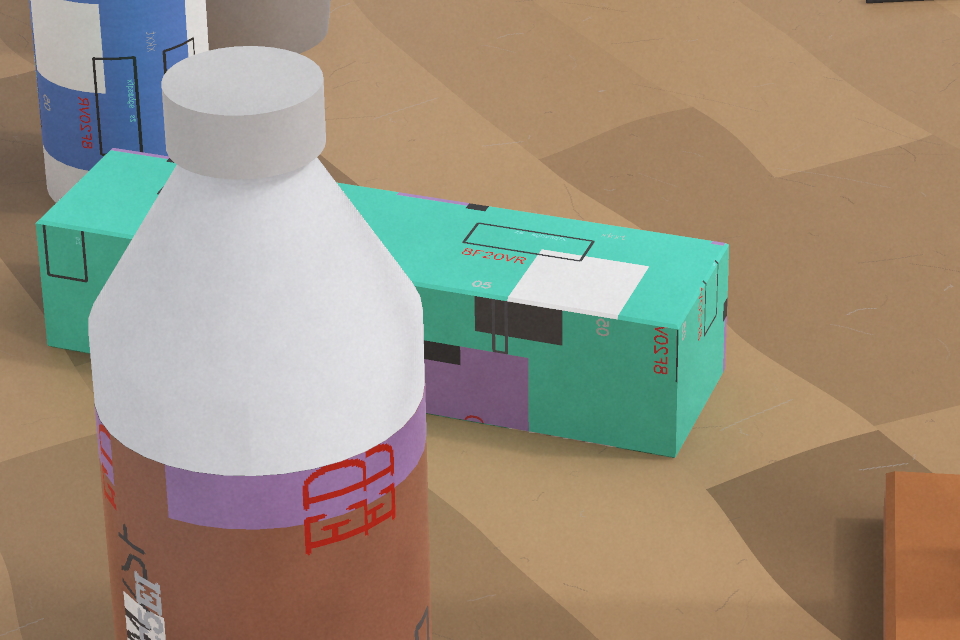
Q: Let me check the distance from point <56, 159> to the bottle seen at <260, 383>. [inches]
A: 12.7 in.
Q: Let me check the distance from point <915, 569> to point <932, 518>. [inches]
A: 0.8 in.
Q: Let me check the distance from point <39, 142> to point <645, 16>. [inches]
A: 8.1 in.
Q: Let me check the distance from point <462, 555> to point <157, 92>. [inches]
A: 7.8 in.
